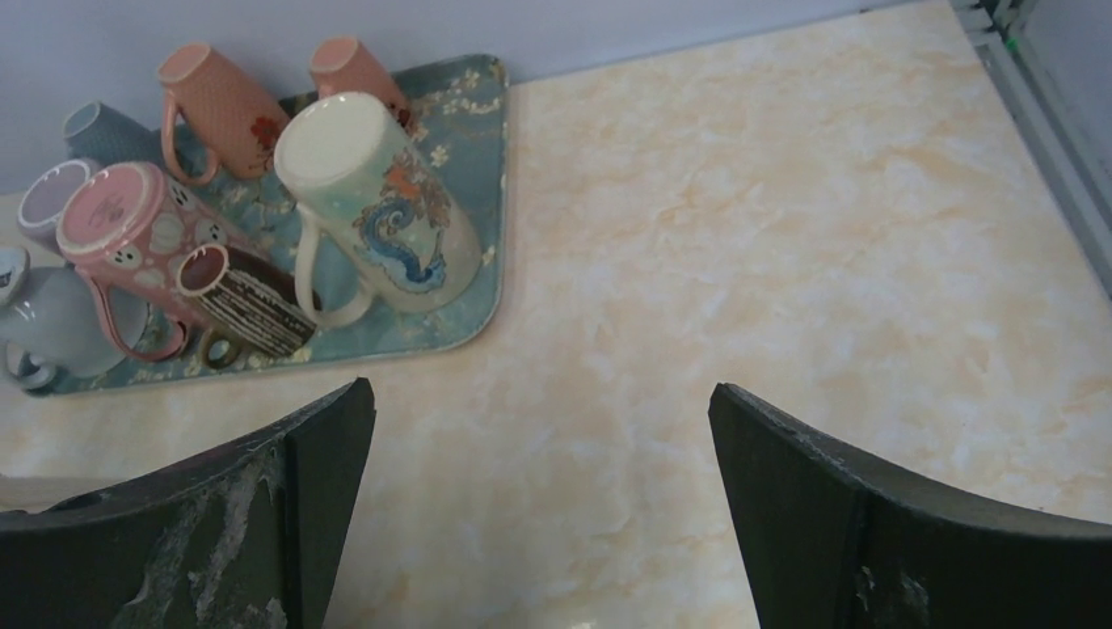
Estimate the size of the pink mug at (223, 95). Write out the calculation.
Physical size: about 10.0 cm
Edge pixels: (221, 53), (227, 167)
Size in the image = sqrt((227 - 221)^2 + (167 - 53)^2) = 114 px
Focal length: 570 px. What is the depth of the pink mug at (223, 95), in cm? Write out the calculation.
Distance = focal length * physical size / size in the image = 570 * 10.0 / 114 = 50.0 cm
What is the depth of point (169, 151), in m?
0.492
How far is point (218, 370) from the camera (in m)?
0.437
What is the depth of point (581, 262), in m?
0.421
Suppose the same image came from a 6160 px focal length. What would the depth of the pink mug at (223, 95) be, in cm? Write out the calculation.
Distance = focal length * physical size / size in the image = 6160 * 10.0 / 114 = 540.4 cm
